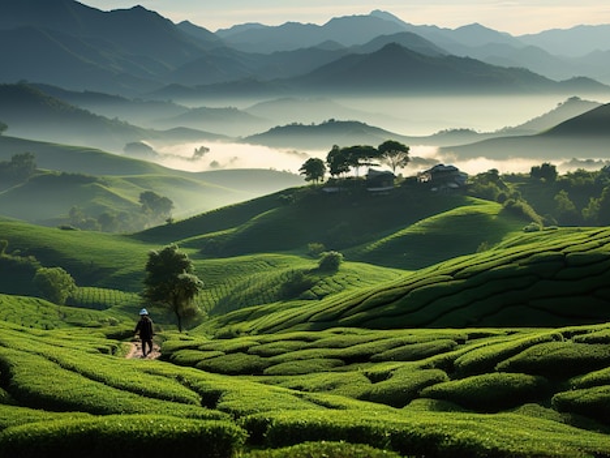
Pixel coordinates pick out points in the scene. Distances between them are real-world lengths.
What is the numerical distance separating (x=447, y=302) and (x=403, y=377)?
1034 inches

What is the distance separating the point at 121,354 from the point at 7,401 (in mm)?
27471

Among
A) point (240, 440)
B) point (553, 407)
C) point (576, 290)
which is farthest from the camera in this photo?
point (576, 290)

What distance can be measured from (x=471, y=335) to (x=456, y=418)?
22534 millimetres

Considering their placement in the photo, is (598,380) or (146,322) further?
(146,322)

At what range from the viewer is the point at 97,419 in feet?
84.2

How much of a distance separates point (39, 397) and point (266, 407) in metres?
12.8

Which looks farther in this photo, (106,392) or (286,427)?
(106,392)

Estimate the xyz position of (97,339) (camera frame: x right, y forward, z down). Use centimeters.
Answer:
(-2407, 6558, 1283)

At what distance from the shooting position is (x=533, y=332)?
50051 millimetres

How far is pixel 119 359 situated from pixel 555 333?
3504cm

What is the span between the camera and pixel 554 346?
39.1m

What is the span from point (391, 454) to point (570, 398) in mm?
14575

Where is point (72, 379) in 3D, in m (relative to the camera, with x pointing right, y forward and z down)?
(-14.59, 35.46, 9.40)

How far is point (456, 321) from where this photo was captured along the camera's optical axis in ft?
196

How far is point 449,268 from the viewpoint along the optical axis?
7810 centimetres

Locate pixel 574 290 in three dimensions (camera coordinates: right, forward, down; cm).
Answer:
(2641, 5773, 603)

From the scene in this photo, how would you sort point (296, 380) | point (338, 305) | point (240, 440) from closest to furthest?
point (240, 440) → point (296, 380) → point (338, 305)

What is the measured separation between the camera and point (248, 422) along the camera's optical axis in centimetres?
2843

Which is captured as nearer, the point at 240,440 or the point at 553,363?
the point at 240,440

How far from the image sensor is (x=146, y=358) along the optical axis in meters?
58.1

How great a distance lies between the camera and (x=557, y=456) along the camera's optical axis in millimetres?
22710

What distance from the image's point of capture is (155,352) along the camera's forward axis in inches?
2419
